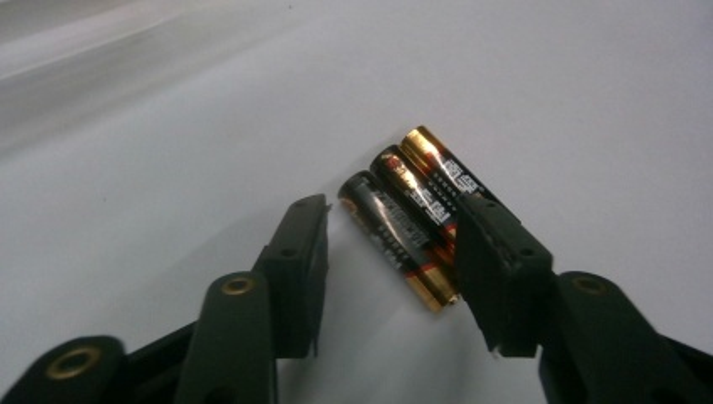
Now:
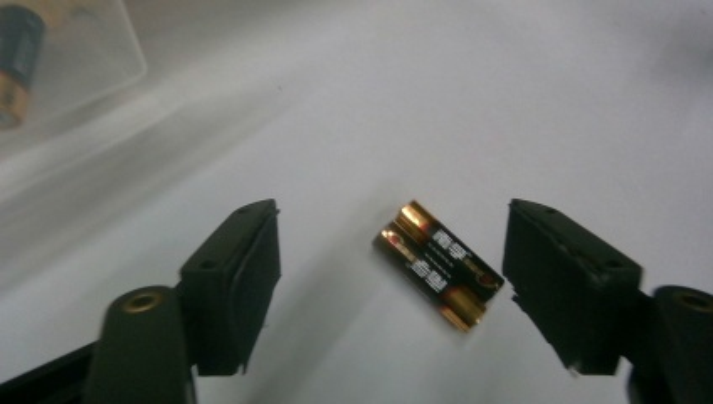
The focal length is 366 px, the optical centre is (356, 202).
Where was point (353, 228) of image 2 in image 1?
[352, 153]
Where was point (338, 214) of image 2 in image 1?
[337, 138]
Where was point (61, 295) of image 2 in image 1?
[26, 184]
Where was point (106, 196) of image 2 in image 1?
[89, 93]
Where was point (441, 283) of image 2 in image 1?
[443, 216]
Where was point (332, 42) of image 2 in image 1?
out of view
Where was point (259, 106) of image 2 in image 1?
[266, 22]
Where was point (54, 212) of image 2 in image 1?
[32, 103]
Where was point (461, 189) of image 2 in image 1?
[482, 127]
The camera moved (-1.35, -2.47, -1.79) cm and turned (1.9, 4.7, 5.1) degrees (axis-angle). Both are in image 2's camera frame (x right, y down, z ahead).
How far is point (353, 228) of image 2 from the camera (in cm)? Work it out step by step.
Same point in image 1: (352, 153)
Lens distortion: small
With the camera's turn undone = (352, 153) rotated by (-1.9, -4.7, -5.1) degrees = (318, 167)
Parallax in y = 167 - 228 = -61 px
Pixels from centre = 167 - 202 = -35 px
Depth = (focal length · move down - pixels from centre · move ahead) / parallax = (366 · (-2.47) - (-35) · (-1.79)) / (-61) = (-904.02 - 62.65) / (-61) = -966.67 / (-61) = 15.8 cm
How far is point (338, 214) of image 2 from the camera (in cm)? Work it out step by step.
Same point in image 1: (337, 138)
Lens distortion: small
With the camera's turn undone = (337, 138) rotated by (-1.9, -4.7, -5.1) degrees = (302, 153)
Parallax in y = 153 - 214 = -61 px
Pixels from centre = 153 - 202 = -49 px
Depth = (focal length · move down - pixels from centre · move ahead) / parallax = (366 · (-2.47) - (-49) · (-1.79)) / (-61) = (-904.02 - 87.71) / (-61) = -991.73 / (-61) = 16.3 cm
